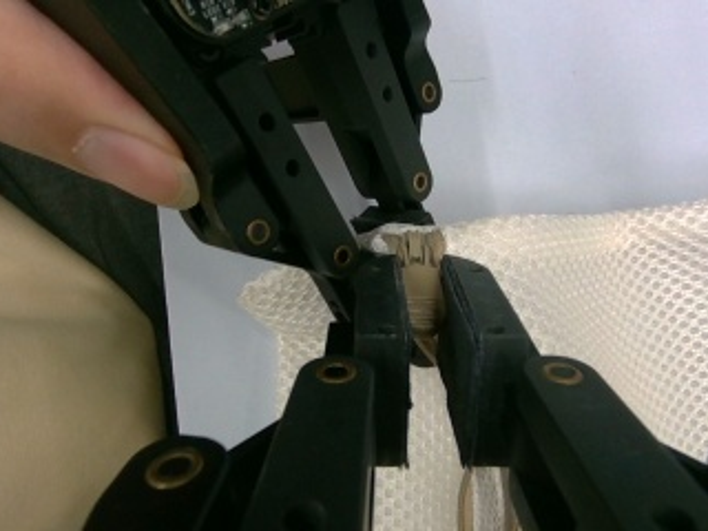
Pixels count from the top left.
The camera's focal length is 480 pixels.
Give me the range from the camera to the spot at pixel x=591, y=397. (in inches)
about 2.4in
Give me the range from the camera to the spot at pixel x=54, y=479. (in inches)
about 8.0in
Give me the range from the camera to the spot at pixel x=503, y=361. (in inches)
about 2.7in
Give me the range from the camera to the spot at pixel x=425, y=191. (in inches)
about 4.8in
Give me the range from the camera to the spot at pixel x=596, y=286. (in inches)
about 6.3in
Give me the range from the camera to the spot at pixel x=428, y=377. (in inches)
about 6.0in
